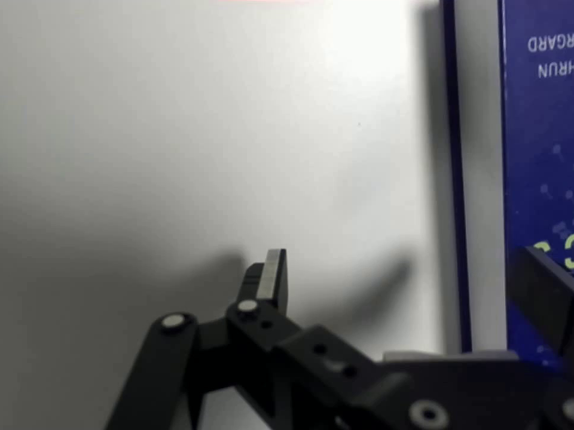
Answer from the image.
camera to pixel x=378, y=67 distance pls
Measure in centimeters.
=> ~17.5 centimeters
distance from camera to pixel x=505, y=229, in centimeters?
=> ~16.1 centimeters
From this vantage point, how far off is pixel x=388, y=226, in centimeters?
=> ~19.1 centimeters
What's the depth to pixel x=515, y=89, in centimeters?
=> ~14.8 centimeters
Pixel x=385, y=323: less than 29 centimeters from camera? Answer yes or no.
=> yes
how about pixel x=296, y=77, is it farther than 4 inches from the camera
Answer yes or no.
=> yes
